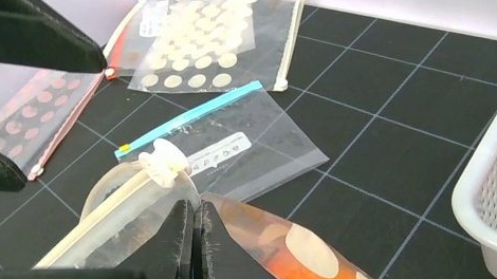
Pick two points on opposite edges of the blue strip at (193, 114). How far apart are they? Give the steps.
True size ≈ 22.6 cm
Endpoints: (115, 153), (259, 83)
Size in the image = √((259 - 115)² + (153 - 83)²) = 160 px
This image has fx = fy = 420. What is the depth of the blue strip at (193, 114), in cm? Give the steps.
Depth = focal length · true size / size in the image = 420 · 22.6 / 160 = 59.3 cm
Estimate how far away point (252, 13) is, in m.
0.716
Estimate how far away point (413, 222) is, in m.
0.401
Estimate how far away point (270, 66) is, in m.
0.616
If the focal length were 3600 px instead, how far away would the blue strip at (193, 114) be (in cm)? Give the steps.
Depth = focal length · true size / size in the image = 3600 · 22.6 / 160 = 508.5 cm
